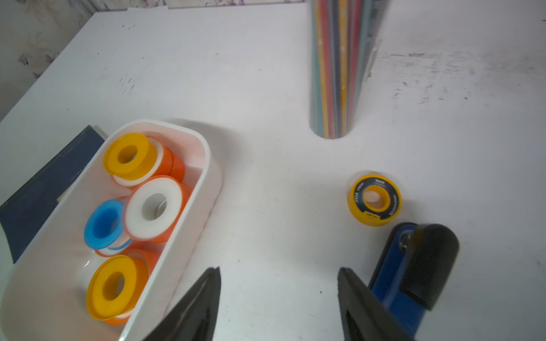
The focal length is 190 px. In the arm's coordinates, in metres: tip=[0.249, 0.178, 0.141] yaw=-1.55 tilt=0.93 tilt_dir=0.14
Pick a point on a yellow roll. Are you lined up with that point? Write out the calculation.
Yellow roll: at (129, 159)
Going straight down, the gripper lands at: (295, 274)
Gap right in the image ≈ -0.205 m
Gap up in the image ≈ 0.122 m
Image right, in the arm's axes = (cos(yaw), sin(yaw)) = (cos(-1.55), sin(-1.55)) = (0.021, -1.000)
Image up, in the arm's axes = (-sin(yaw), cos(yaw)) = (1.000, 0.021)
Move = gap right · image right + gap up · image up = -0.205 · (0.021, -1.000) + 0.122 · (1.000, 0.021) = (0.118, 0.208) m
New position = tip + move = (0.249, 0.178) + (0.118, 0.208) = (0.367, 0.386) m
Distance to move = √(0.118² + 0.208²) = 0.239 m
Lined up (within 0.02 m)? 0.239 ≥ 0.02, so no
